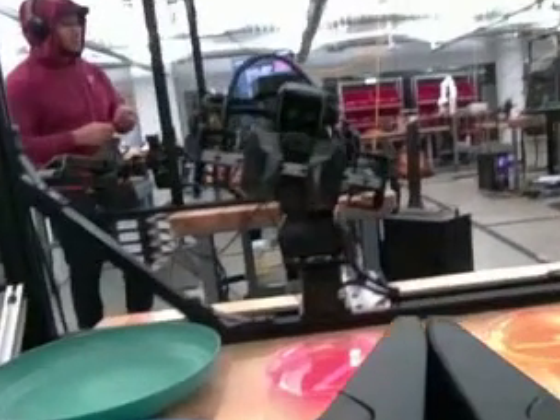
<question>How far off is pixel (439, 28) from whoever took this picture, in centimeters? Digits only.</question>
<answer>502.9</answer>
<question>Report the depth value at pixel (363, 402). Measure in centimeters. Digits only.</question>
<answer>7.0</answer>
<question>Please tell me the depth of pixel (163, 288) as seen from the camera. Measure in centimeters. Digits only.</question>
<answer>76.6</answer>
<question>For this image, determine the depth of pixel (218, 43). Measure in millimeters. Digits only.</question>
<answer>4834</answer>
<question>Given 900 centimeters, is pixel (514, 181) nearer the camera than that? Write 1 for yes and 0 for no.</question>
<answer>1</answer>
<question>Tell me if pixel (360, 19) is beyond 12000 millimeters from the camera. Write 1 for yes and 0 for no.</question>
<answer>0</answer>
